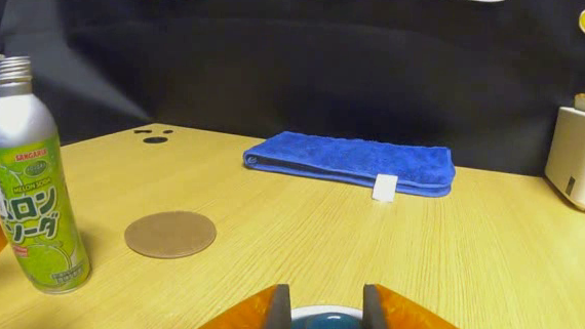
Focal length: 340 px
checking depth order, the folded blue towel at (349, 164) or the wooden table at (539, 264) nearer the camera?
wooden table

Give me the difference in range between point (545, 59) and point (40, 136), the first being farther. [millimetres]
269

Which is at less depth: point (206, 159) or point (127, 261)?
point (127, 261)

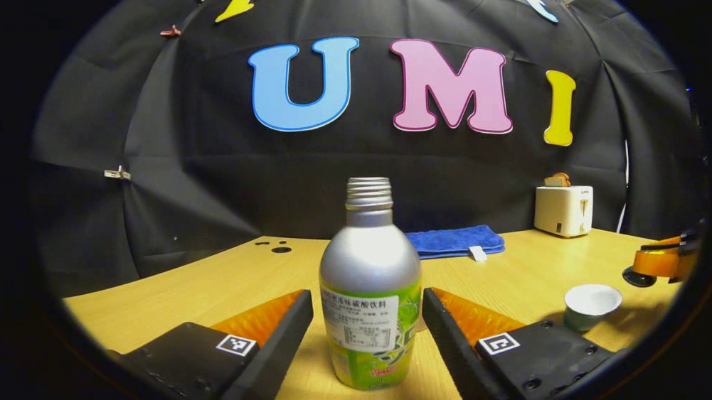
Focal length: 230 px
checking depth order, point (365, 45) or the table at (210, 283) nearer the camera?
table at (210, 283)

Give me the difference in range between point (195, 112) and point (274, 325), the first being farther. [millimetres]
436

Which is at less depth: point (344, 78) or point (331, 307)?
point (331, 307)

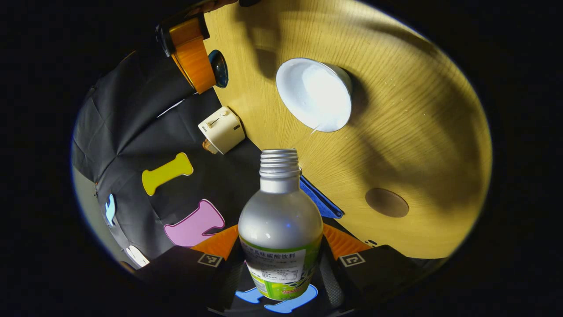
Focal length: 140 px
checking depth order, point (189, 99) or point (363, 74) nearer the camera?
point (363, 74)

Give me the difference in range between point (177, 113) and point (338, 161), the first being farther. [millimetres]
311

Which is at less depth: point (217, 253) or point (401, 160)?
point (217, 253)

